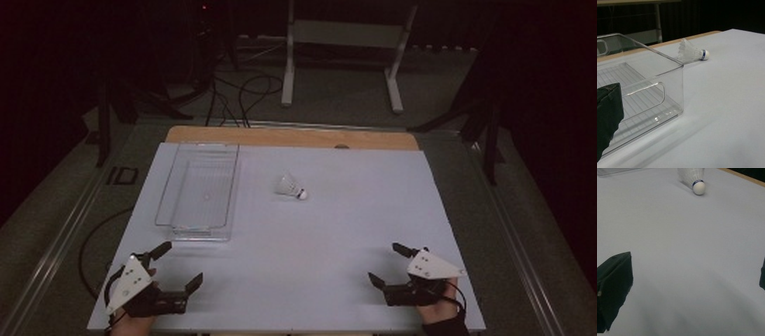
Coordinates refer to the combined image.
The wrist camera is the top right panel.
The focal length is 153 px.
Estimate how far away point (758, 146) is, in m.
0.180
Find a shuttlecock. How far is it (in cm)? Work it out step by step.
Position in the image: (691, 52)
Edge pixels: (678, 48), (701, 60)
Span in the image = √((701 - 678)² + (60 - 48)²) = 26 px
Actual span ≈ 7.0 cm
Depth = focal length · actual span / span in the image = 153 · 7.0 / 26 = 41.2 cm
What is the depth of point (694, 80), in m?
0.316
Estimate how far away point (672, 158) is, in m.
0.169
